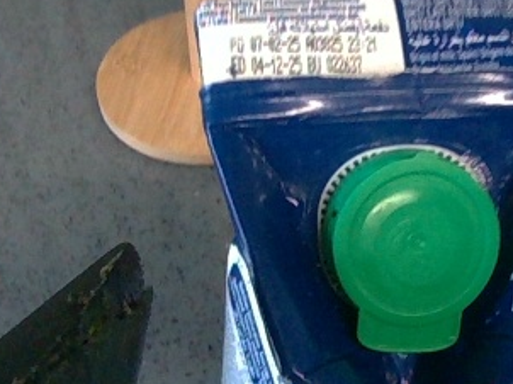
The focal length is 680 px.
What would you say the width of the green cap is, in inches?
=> 1.1 inches
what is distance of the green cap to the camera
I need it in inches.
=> 4.4 inches
